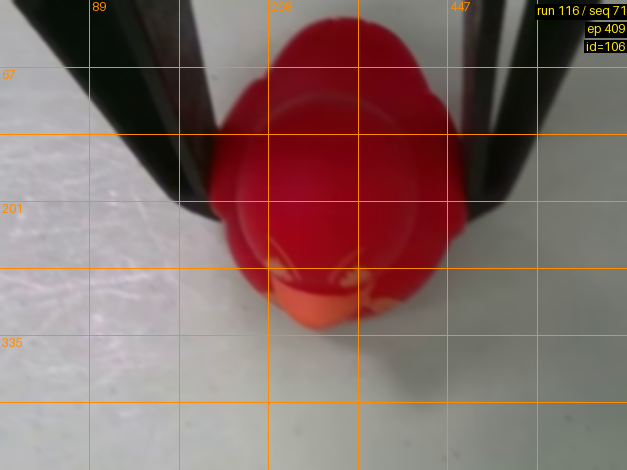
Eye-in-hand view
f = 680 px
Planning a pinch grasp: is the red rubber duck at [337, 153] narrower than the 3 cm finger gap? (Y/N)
N
